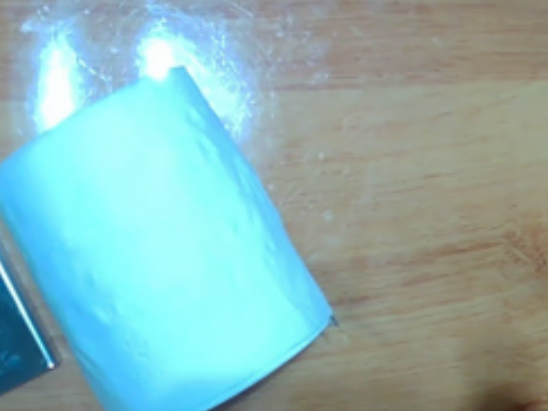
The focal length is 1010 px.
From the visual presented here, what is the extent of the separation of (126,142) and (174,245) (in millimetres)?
38

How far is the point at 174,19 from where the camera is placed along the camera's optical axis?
0.428 meters

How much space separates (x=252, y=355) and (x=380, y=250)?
100 mm

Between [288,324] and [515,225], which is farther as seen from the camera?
[515,225]

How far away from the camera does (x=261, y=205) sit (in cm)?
36.9

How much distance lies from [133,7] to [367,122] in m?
0.108

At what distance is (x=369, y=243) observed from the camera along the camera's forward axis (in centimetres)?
43.2

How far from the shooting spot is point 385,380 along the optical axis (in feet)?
1.414

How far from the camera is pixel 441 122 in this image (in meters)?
0.437

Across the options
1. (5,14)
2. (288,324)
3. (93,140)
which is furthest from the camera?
(5,14)

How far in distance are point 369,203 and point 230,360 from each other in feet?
0.368

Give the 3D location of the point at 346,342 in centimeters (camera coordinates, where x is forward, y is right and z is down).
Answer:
(43.0, 3.1, 5.8)

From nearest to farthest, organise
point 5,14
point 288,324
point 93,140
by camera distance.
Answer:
point 93,140 → point 288,324 → point 5,14

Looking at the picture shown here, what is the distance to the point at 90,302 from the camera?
1.145 ft

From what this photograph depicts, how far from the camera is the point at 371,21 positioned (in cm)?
43.6

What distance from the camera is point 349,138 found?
1.421 ft

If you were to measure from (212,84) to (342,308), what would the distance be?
0.357 feet

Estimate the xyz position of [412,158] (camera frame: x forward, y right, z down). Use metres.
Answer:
(0.435, 0.057, -0.019)

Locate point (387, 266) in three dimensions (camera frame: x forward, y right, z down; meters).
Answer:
(0.433, 0.047, 0.026)

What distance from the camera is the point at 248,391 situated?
425mm

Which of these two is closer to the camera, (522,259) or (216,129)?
(216,129)

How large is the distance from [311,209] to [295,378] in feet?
0.234
